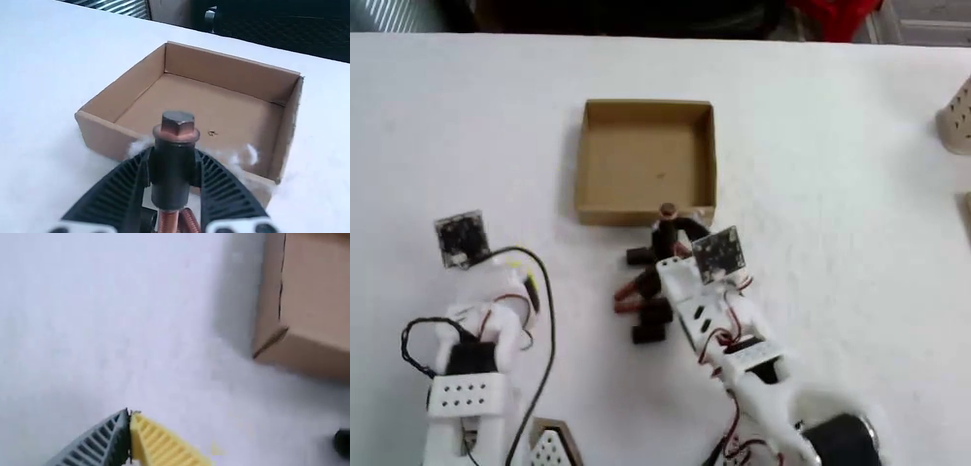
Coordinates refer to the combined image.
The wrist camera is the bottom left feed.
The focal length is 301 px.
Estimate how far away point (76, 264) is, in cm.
20.9
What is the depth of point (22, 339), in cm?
18.2
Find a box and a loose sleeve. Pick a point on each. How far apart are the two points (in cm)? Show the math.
Box: at (307, 286), depth ≈ 22.2 cm
Loose sleeve: at (347, 443), depth ≈ 17.2 cm
Offset in the image plane ≈ 10.1 cm
Depth offset = 22.2 − 17.2 = 5.0 cm
Distance = √(offset in the image plane² + depth offset²) = √(10.1² + 5.0²) = 11.3 cm
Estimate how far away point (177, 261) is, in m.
0.222
